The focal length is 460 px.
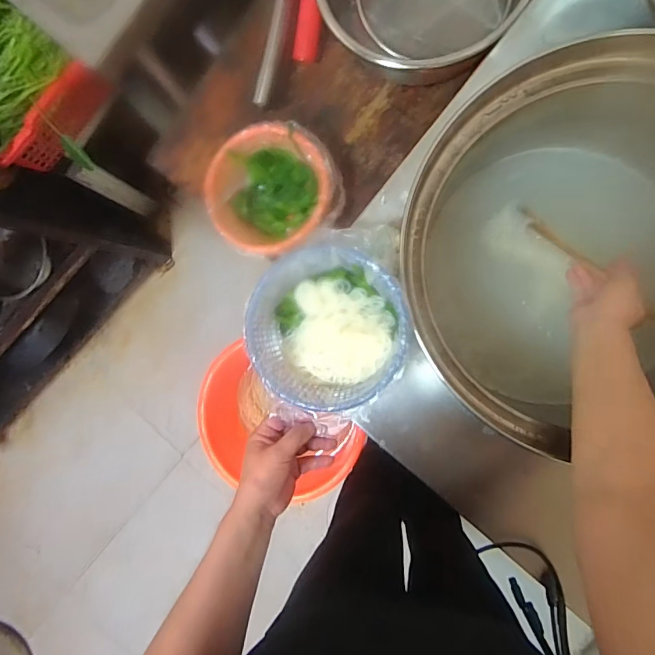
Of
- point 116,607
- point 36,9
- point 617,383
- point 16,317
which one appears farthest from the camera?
point 116,607

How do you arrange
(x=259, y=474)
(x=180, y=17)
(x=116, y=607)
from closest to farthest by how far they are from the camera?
(x=259, y=474), (x=180, y=17), (x=116, y=607)

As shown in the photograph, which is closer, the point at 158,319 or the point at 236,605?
the point at 236,605

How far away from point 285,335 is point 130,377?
1.115m

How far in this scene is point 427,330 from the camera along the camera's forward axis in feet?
1.810

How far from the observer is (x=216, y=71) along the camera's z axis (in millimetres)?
727

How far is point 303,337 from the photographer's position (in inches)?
22.49

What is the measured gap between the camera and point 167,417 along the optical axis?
1487 millimetres

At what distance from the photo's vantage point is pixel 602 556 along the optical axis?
346 millimetres

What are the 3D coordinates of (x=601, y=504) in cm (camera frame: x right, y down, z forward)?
(22.0, 14.2, 37.0)

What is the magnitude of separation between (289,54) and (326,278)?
1.291 feet

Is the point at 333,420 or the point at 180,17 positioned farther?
the point at 180,17

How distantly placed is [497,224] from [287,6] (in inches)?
17.86

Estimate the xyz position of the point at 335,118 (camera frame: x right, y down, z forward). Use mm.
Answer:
(12, -326, 720)

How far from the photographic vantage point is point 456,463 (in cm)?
56.9

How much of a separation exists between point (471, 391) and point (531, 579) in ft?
0.804

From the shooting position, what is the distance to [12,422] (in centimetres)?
154.2

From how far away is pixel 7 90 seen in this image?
890mm

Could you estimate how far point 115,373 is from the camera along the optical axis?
5.004 ft

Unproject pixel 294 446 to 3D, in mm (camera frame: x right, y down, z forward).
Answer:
(-37, 135, 522)

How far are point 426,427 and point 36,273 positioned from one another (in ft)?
3.170

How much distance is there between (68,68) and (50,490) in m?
1.406

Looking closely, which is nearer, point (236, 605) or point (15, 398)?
point (236, 605)
